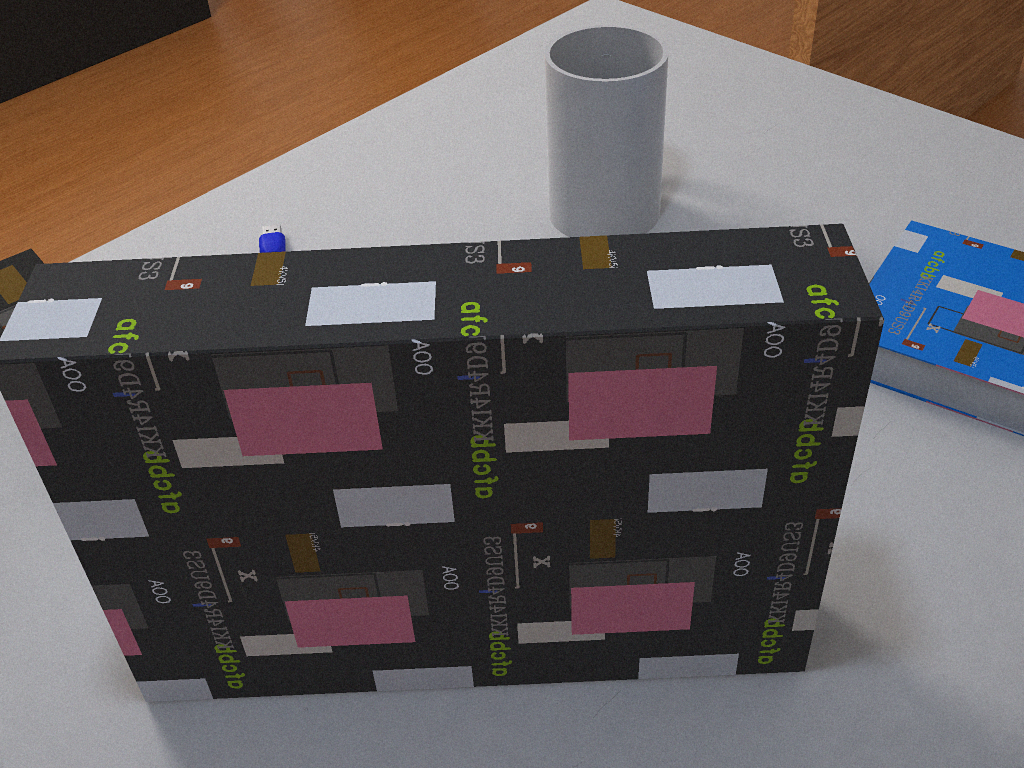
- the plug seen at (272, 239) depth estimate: 73cm
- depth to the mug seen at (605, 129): 67cm
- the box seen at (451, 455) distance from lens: 39cm
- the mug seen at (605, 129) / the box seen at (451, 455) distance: 34cm
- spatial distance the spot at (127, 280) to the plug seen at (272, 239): 35cm
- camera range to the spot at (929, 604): 51cm
